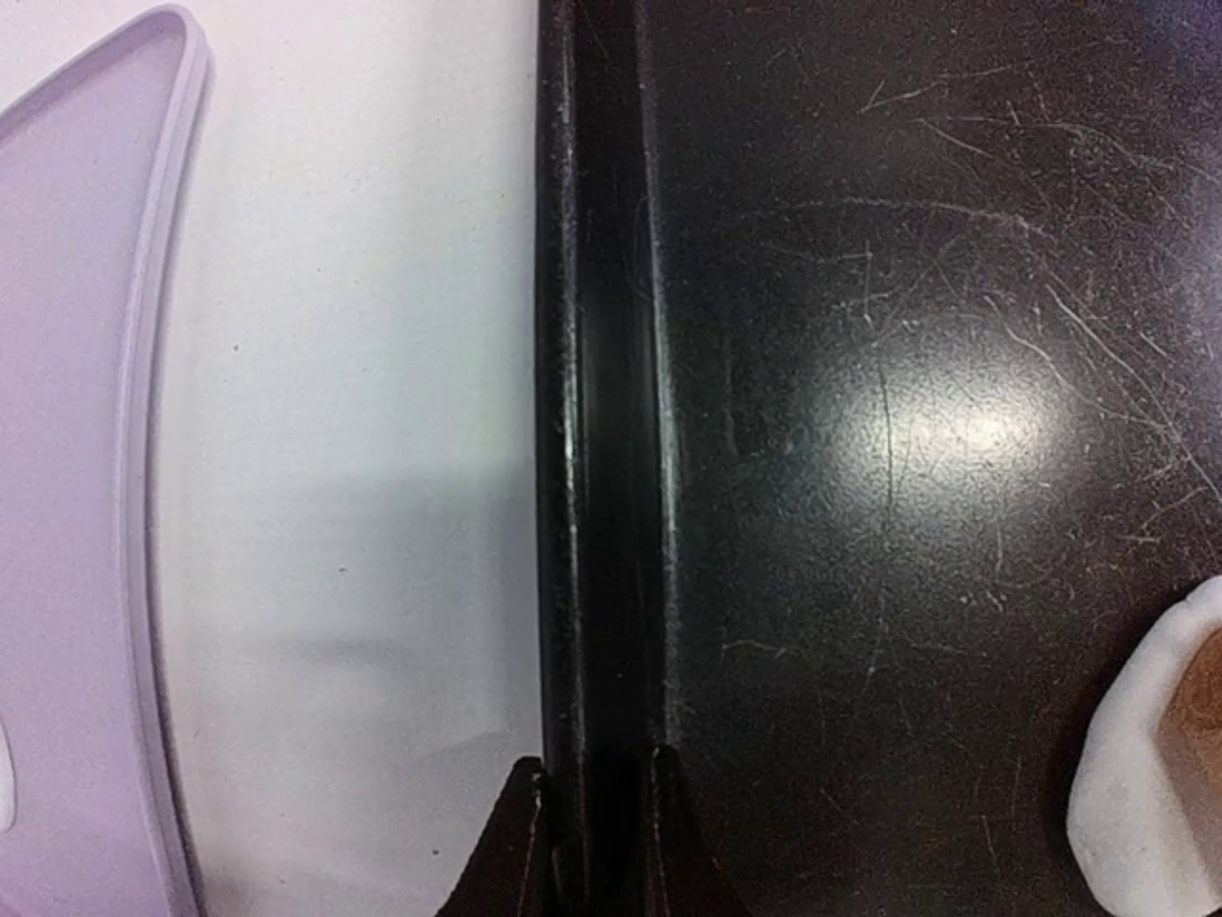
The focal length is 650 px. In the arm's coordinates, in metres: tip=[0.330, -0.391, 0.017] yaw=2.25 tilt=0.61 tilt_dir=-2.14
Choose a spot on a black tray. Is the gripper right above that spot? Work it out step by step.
Black tray: at (881, 306)
Where the gripper would land: (590, 784)
Gap right in the picture ~ 0.048 m
Gap up in the picture ~ 0.077 m
Picture right, in the arm's axes = (cos(yaw), sin(yaw)) = (cos(2.25), sin(2.25)) = (-0.628, 0.778)
Picture up, in the arm's axes = (-sin(yaw), cos(yaw)) = (-0.778, -0.628)
Move = gap right * picture right + gap up * picture up = 0.048 * (-0.628, 0.778) + 0.077 * (-0.778, -0.628) = (-0.090, -0.011) m
Goal = tip + move = (0.330, -0.391) + (-0.090, -0.011) = (0.240, -0.402) m
Distance to move = sqrt((-0.090)**2 + (-0.011)**2) = 0.091 m
Lined up (within 0.02 m)? 0.091 >= 0.02, so no
